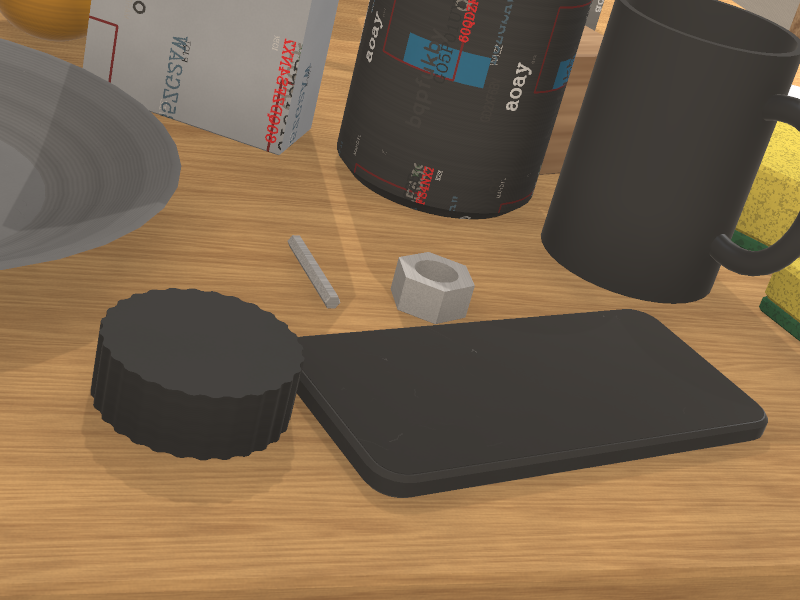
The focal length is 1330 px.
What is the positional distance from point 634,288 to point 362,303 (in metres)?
0.119

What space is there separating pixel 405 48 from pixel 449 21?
2.3 centimetres

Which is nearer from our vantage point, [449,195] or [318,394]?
[318,394]

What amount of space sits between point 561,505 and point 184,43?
27.6 centimetres

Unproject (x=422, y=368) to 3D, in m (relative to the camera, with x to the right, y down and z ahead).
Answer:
(0.007, 0.022, 0.426)

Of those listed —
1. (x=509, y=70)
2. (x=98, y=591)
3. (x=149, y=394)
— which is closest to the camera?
(x=98, y=591)

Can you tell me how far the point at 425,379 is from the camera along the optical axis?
16.57 inches

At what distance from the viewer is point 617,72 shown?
19.90 inches

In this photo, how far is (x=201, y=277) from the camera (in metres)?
0.462

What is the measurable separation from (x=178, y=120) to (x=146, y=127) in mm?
71

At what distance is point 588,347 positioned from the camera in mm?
466

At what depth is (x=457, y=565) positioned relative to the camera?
0.357m

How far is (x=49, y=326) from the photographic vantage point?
0.412 meters

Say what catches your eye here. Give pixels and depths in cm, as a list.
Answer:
- phone (516, 399): 42.3 cm
- cap (195, 373): 36.9 cm

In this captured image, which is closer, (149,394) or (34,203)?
(149,394)

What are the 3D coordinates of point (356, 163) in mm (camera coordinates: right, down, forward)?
(-18, -57, 557)

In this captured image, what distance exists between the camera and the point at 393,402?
0.405m

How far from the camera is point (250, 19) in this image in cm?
54.9
